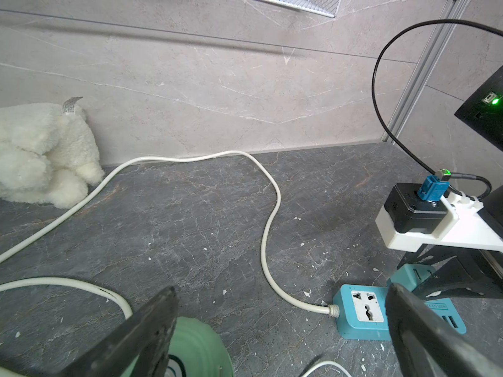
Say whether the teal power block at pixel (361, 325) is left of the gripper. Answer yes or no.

No

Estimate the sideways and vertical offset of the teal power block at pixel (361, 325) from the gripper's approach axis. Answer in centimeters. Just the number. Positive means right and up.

9.4, -16.8

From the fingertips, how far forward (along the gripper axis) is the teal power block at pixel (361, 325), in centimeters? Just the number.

8.7

